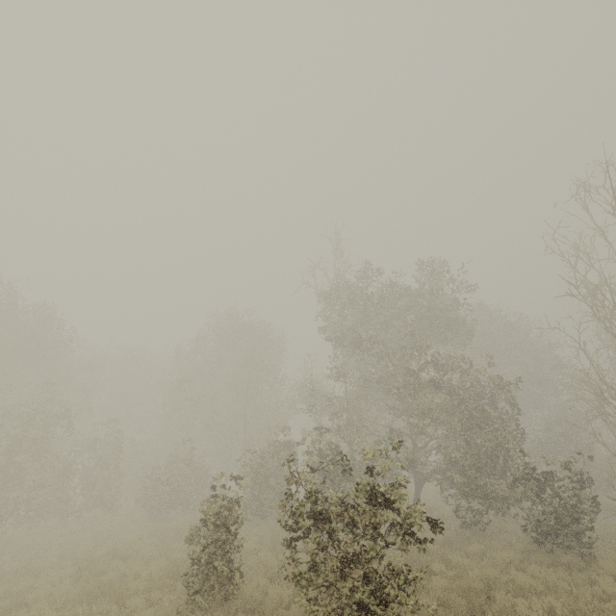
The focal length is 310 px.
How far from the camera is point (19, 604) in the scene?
337 inches

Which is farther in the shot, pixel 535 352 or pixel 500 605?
pixel 535 352

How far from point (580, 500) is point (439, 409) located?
5.28 metres

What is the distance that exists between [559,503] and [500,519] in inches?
224

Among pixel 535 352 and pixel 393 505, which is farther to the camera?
pixel 535 352

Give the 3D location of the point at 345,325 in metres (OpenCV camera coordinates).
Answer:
(2.08, 1.00, 17.28)

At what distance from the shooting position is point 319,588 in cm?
597

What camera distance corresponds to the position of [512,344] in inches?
1161

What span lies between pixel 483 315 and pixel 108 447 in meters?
30.9

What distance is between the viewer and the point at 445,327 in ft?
58.6

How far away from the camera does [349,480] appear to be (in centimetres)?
1284

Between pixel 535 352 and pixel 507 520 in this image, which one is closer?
pixel 507 520

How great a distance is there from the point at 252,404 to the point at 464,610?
22.8m

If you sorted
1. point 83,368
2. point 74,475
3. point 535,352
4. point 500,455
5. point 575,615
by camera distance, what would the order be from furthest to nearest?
point 535,352, point 83,368, point 74,475, point 500,455, point 575,615

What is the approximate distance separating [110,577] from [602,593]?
13.8 m

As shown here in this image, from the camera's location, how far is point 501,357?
91.7 feet

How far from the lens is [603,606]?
729cm

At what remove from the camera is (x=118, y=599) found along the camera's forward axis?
27.6ft

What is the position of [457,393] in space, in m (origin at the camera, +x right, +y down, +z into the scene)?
(6.94, 3.95, 14.28)

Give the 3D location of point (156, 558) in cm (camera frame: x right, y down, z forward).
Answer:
(-576, 953, 1170)

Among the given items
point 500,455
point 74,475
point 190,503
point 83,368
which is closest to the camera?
point 500,455

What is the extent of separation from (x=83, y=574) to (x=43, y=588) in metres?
1.10

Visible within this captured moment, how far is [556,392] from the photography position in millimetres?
24828
